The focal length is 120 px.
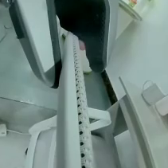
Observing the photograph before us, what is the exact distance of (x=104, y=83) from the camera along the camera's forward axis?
1399 mm

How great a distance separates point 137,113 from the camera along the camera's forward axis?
43.3 centimetres

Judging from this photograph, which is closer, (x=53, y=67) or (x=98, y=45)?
(x=53, y=67)

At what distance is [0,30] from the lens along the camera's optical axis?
105.3 cm

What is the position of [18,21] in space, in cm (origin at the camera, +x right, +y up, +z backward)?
(-4.9, 5.2, -8.7)

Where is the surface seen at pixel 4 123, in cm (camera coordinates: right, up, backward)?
(-58.2, -26.3, -72.9)

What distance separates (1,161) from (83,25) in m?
0.837

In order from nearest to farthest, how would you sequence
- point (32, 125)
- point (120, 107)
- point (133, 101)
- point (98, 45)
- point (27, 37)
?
1. point (27, 37)
2. point (98, 45)
3. point (133, 101)
4. point (120, 107)
5. point (32, 125)

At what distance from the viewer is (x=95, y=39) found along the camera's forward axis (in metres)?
0.140

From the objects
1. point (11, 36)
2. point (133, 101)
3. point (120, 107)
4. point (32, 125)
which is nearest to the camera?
point (133, 101)

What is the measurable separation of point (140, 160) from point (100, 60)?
1.382 feet

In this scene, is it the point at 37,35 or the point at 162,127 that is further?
the point at 162,127

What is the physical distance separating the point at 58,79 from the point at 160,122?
0.607 metres

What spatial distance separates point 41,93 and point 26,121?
0.239 metres

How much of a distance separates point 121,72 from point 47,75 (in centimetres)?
122.0

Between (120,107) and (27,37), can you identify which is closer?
(27,37)

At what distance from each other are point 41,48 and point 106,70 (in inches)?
55.17

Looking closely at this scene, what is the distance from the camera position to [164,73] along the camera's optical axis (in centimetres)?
84.7

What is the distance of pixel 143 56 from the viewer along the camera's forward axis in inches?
42.02

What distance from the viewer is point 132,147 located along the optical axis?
74.5 centimetres

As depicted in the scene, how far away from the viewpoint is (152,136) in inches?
15.35

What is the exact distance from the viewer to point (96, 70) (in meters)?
0.148

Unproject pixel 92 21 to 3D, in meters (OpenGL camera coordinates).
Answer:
(0.010, 0.069, -0.133)
